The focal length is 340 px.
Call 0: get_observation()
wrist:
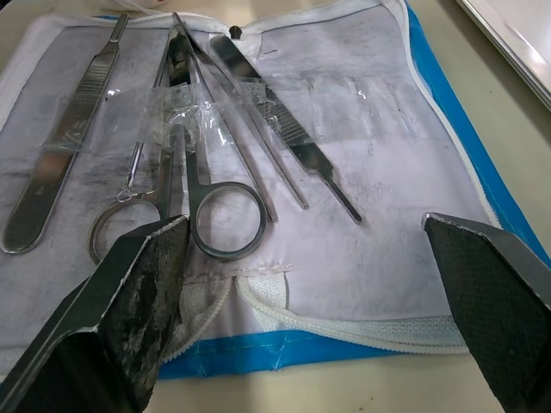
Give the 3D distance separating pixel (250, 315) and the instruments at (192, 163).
Measured point to point, pixel (250, 315) and the instruments at (192, 163) are 0.050 m apart.
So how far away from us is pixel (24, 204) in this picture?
Relative to the camera, pixel (24, 204) sits at a depth of 0.095 m.
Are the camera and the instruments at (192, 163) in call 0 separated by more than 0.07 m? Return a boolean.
True
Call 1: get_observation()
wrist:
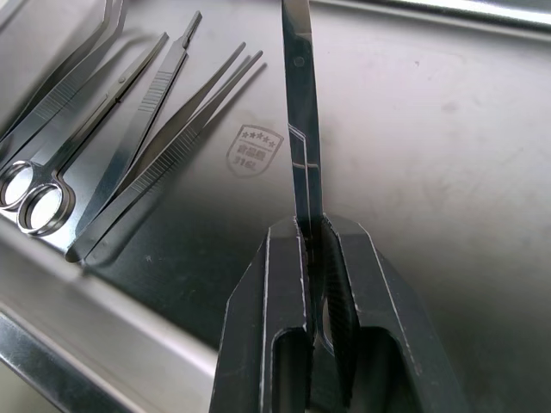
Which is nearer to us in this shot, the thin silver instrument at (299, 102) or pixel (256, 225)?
Weighing the thin silver instrument at (299, 102) against pixel (256, 225) for camera distance, the nearer is the thin silver instrument at (299, 102).
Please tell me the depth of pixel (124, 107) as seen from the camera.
Along the camera's viewing axis, pixel (124, 107) is 0.161 m out.
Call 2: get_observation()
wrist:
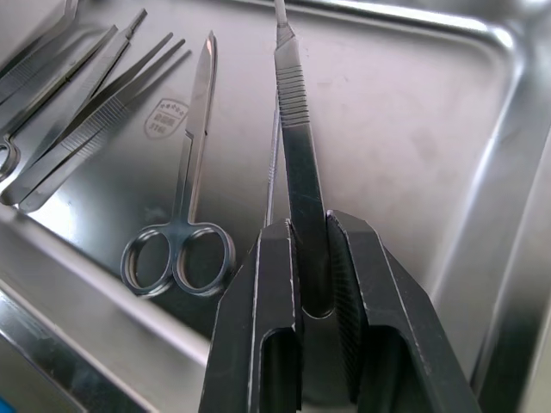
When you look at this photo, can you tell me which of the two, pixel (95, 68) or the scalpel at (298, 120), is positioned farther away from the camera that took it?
From the camera's viewpoint, the farther of pixel (95, 68) and the scalpel at (298, 120) is pixel (95, 68).
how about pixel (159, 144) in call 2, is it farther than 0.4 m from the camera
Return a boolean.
False
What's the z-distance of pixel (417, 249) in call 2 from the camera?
The camera is separated from pixel (417, 249) in call 2 by 0.110 m.
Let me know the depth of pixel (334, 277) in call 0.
In camera coordinates, pixel (334, 277) in call 0 has a depth of 0.084 m.
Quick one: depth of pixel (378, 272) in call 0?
Relative to the camera, pixel (378, 272) in call 0 sits at a depth of 0.085 m.
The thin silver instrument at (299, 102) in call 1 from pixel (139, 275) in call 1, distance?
From the thin silver instrument at (299, 102) in call 1 to pixel (139, 275) in call 1 it is 0.081 m.
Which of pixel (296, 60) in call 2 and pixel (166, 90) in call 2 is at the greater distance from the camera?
When pixel (296, 60) in call 2 and pixel (166, 90) in call 2 are compared by camera distance, the farther is pixel (166, 90) in call 2.
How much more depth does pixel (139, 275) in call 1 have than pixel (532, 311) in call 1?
The range offset of pixel (139, 275) in call 1 beyond pixel (532, 311) in call 1 is 0.024 m.
